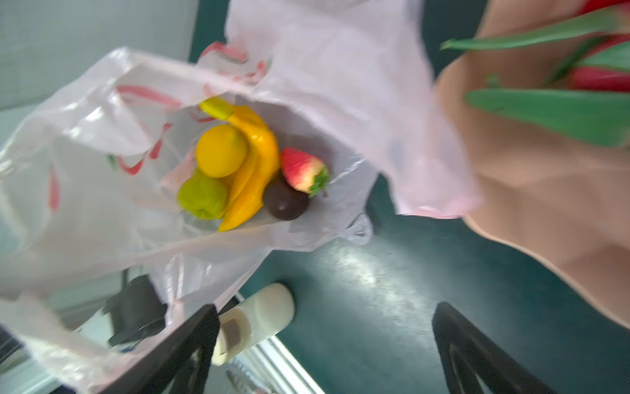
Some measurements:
Range to the spot at (469, 281)? Measure in centimetres. Round it.
22 centimetres
From this vantage point, how far off is the spot at (568, 163)? Measure in centimetres. Round it.
18 centimetres
Nearer to camera: the spot at (466, 85), or the spot at (90, 323)?
the spot at (466, 85)
For this image, determine the depth of the spot at (379, 236). Measure in centimetres. Round it.
27 centimetres
Estimate depth: the spot at (137, 305). Measure in centimetres. Round it.
33 centimetres
